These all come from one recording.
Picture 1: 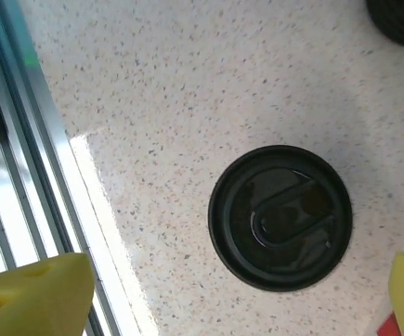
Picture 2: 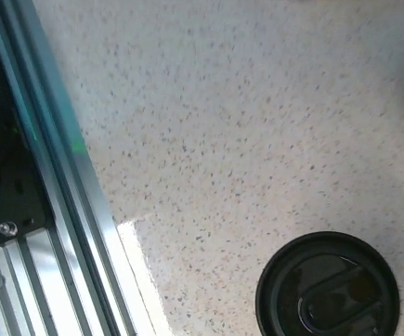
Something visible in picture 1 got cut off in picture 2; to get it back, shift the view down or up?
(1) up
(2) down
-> 2
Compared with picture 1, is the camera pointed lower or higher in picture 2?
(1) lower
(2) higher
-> 2
